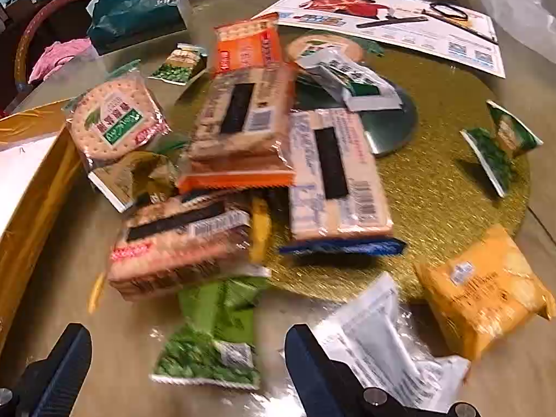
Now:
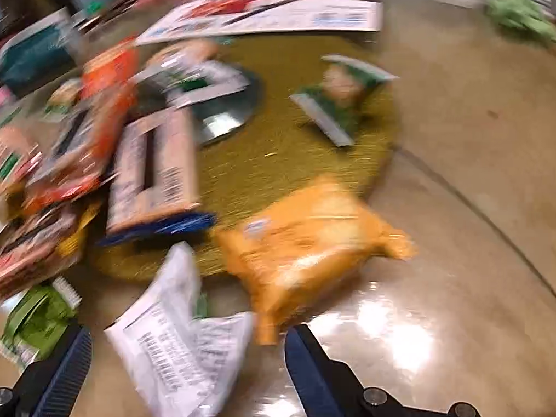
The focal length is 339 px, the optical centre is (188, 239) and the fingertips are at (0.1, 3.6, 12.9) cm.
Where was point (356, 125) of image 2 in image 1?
[509, 178]
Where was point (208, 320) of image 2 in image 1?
[425, 361]
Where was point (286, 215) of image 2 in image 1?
[485, 263]
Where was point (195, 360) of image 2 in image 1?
[404, 396]
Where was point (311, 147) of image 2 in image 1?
[468, 188]
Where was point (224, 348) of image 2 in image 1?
[434, 391]
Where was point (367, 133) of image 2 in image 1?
[512, 187]
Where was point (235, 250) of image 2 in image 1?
[446, 291]
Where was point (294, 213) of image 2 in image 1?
[491, 263]
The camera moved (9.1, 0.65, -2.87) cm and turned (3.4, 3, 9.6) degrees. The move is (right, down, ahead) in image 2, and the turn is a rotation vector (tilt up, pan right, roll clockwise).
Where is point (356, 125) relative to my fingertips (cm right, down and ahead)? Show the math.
Match in image 1: (509, 178)
Lens distortion: too large to triangulate
Depth ≈ 18.9 cm
Right of the camera ≈ 10.8 cm
Down from the camera ≈ -7.3 cm
Offset = (right, down, depth) − fingertips = (10.8, -7.3, 18.9) − (0.1, 3.6, 12.9) = (10.7, -10.9, 6.0) cm
Between the fingers? no
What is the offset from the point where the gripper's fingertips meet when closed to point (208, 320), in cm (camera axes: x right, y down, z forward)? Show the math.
Match in image 1: (425, 361)
Lens distortion: too large to triangulate
Depth ≈ 14.0 cm
Right of the camera = (x − centre x) × depth ÷ focal length = (208 − 188) × 14.0 ÷ 339 = 0.8 cm
Down from the camera = (y − centre y) × depth ÷ focal length = (320 − 239) × 14.0 ÷ 339 = 3.3 cm
Offset = (right, down, depth) − fingertips = (0.8, 3.3, 14.0) − (0.1, 3.6, 12.9) = (0.7, -0.3, 1.1) cm
Between the fingers? maybe
